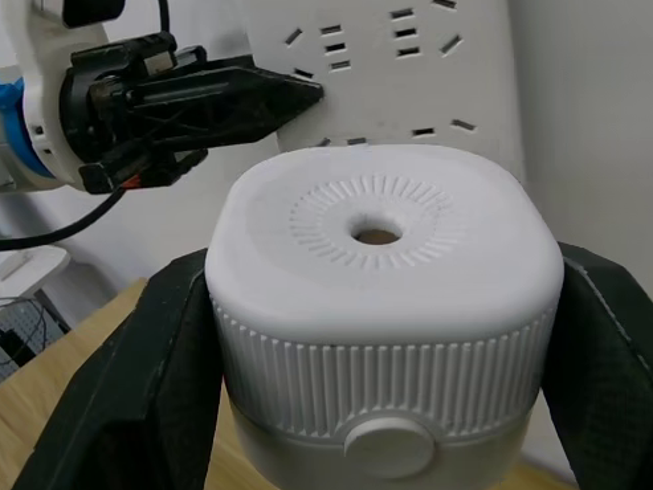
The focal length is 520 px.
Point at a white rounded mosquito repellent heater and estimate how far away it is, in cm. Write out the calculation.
Position in the image: (384, 278)
Endpoints: (219, 325), (551, 325)
Apparent size = 551 − 219 = 332 px
True size ≈ 4.8 cm
Depth = focal length × true size / apparent size = 520 × 4.8 / 332 = 7.5 cm
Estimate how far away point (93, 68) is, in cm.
21.5
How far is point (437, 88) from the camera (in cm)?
19.5
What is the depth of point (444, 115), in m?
0.20
